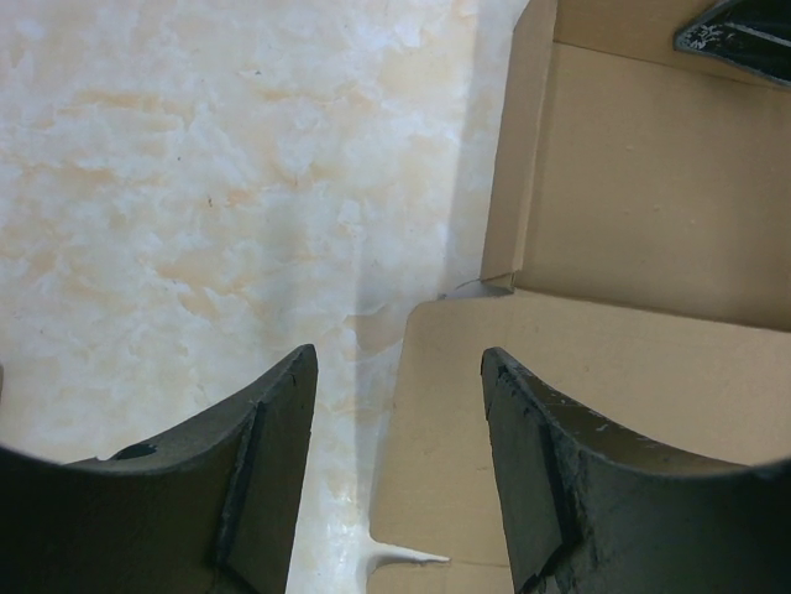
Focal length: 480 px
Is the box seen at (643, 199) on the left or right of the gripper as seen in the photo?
right
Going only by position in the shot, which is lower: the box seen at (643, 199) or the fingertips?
the fingertips
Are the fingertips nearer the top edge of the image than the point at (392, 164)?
no
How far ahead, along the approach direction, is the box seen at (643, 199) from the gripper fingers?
192 millimetres
